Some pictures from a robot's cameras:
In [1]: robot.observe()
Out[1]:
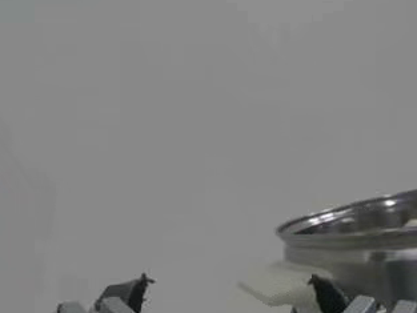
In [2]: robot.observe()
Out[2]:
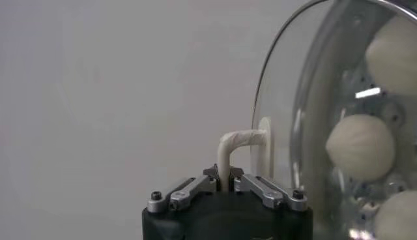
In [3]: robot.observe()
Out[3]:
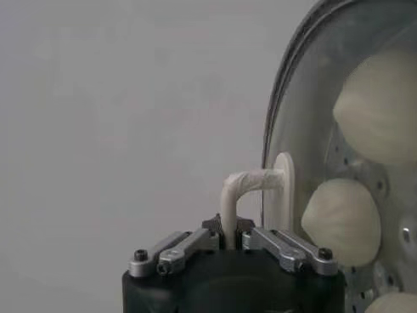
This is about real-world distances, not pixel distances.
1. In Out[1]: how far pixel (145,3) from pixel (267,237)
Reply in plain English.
It's about 395 mm.
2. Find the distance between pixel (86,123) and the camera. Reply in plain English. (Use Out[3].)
Pixel (86,123) sits about 528 mm away.
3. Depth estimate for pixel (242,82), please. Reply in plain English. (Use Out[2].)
559 mm or so.
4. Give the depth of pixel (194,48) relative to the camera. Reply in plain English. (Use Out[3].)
567 mm.
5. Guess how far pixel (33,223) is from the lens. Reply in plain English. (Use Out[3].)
I'd say 491 mm.
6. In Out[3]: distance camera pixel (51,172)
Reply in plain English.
508 mm or so.
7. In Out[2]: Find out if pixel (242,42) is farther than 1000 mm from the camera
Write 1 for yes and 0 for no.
0
